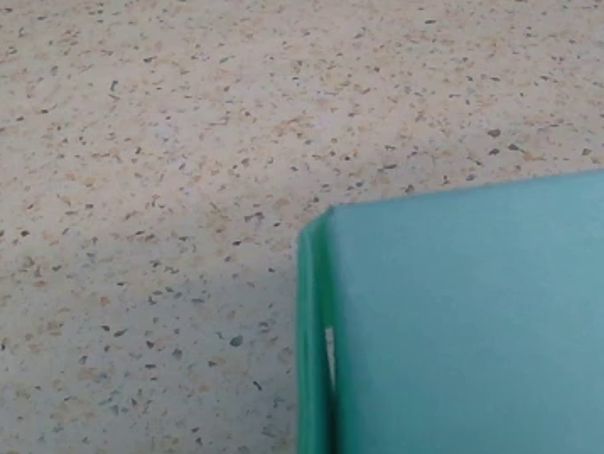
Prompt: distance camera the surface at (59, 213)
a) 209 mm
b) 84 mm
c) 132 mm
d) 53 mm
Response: a

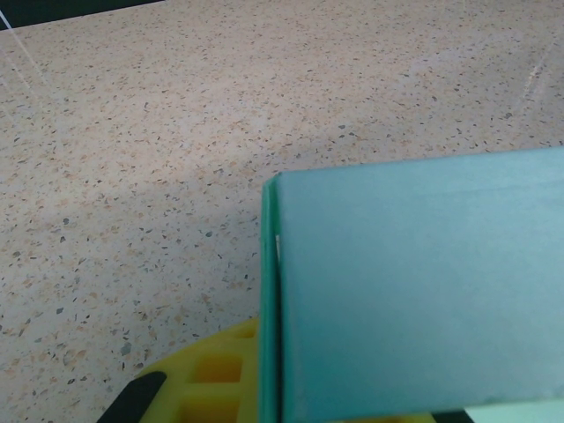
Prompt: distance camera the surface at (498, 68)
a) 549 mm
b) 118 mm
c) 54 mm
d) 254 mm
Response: d

